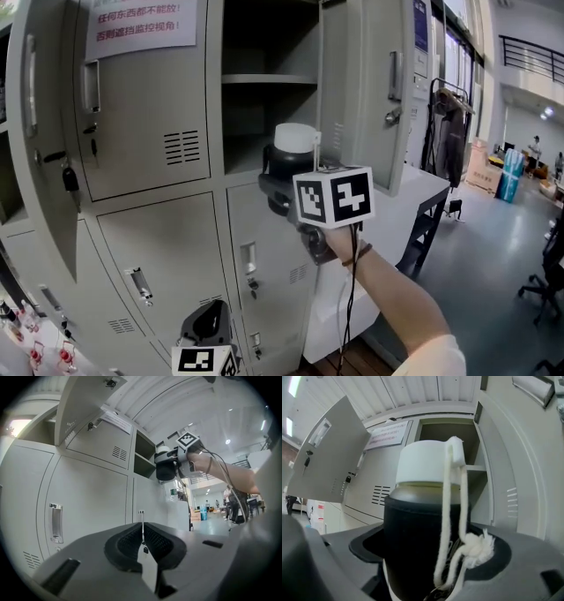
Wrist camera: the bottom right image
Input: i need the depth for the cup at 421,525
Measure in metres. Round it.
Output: 0.07 metres
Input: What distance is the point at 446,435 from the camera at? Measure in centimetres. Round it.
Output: 34 centimetres
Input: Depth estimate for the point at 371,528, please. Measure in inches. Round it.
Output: 3 inches
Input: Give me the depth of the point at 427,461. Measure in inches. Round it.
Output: 3 inches
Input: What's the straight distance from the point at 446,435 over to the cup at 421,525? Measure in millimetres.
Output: 421 millimetres
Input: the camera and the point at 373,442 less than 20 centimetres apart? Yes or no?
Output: no
